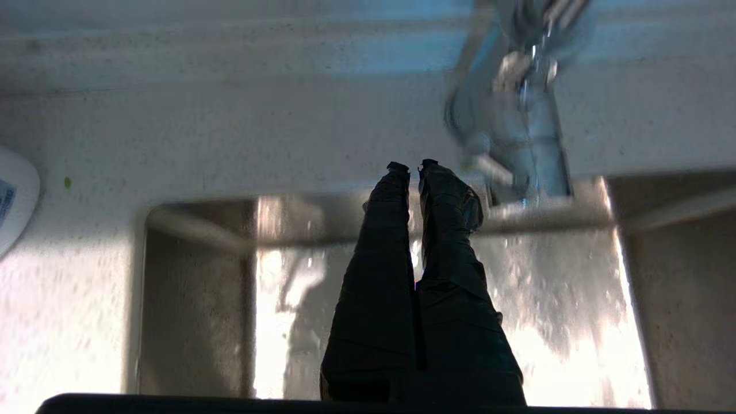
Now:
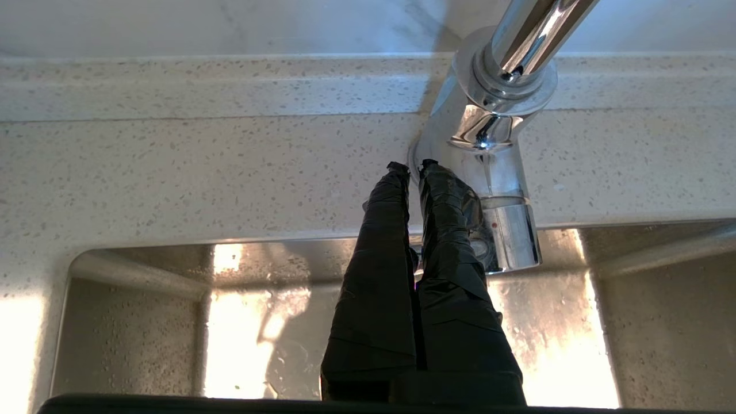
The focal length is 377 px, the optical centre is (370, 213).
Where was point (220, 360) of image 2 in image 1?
[267, 311]
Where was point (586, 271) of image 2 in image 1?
[614, 228]
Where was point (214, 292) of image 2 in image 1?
[258, 250]
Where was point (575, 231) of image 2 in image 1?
[604, 185]
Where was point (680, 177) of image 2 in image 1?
[714, 125]
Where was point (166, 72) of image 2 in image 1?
[225, 37]
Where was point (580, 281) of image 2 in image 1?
[608, 238]
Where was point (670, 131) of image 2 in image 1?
[706, 80]
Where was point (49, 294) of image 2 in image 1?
[133, 241]
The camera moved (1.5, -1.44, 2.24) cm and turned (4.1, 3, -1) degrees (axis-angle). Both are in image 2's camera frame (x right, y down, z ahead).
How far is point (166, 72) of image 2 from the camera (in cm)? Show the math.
Match in image 1: (225, 37)
Lens distortion: small
With the camera's turn undone = (225, 37) rotated by (-4.1, -3, 1) degrees = (210, 63)
Parallax in x = 210 − 166 = 44 px
Pixels from centre = 210 − 370 = -160 px
Depth = (focal length × move right − pixels from centre × move ahead) ÷ parallax = (377 × 1.5 − (-160) × 2.24) ÷ 44 = (565.5 − (-358.4)) ÷ 44 = 923.9 ÷ 44 = 21.0 cm
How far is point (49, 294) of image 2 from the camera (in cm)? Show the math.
Match in image 1: (133, 241)
Lens distortion: small
With the camera's turn undone = (133, 241) rotated by (-4.1, -3, 1) degrees = (102, 265)
Parallax in x = 102 − 49 = 53 px
Pixels from centre = 102 − 370 = -268 px
Depth = (focal length × move right − pixels from centre × move ahead) ÷ parallax = (377 × 1.5 − (-268) × 2.24) ÷ 53 = (565.5 − (-600.32)) ÷ 53 = 1165.82 ÷ 53 = 22.0 cm
